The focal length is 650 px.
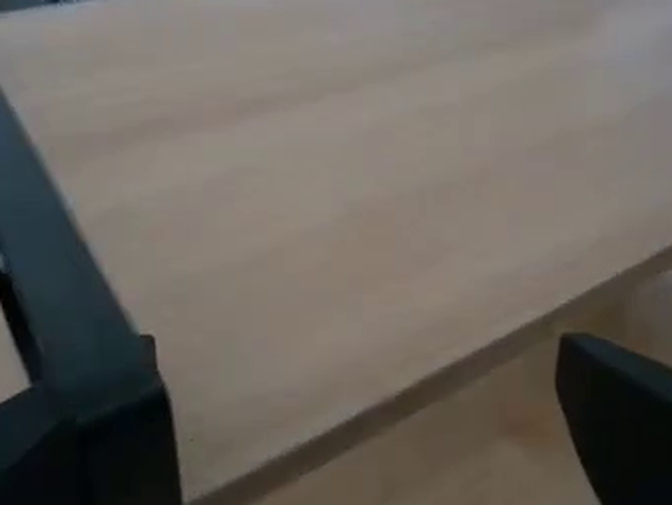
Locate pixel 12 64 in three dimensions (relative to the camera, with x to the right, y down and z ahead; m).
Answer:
(-0.100, -0.058, 0.195)

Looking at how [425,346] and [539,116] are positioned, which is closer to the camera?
[425,346]

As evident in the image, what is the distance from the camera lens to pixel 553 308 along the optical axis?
14.1 centimetres

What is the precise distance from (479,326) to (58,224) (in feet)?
0.275

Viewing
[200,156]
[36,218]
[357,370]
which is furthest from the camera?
[200,156]

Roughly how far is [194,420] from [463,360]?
2.11 inches

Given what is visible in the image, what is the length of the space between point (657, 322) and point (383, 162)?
9.86 inches

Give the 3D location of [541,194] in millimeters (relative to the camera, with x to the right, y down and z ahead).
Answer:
(53, -15, 171)

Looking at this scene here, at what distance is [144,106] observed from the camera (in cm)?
18.6

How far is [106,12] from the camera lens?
0.228m

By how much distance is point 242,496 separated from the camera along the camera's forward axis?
0.349 feet

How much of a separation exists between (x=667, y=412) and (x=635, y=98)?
0.525 ft

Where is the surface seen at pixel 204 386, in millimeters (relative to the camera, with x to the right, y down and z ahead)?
(-24, 24, 116)

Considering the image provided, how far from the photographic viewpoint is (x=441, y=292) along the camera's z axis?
0.464 feet

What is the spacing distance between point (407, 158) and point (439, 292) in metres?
0.050

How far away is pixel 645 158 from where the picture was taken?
0.618 ft

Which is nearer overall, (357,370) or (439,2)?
(357,370)

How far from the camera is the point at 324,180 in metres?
0.168

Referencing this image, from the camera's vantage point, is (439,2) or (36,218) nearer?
(36,218)

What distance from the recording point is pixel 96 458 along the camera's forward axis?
77mm

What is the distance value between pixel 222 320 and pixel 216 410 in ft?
0.070

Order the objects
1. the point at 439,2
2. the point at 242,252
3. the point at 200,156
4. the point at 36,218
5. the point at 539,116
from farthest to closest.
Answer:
the point at 439,2, the point at 539,116, the point at 200,156, the point at 242,252, the point at 36,218

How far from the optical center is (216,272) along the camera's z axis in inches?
5.46
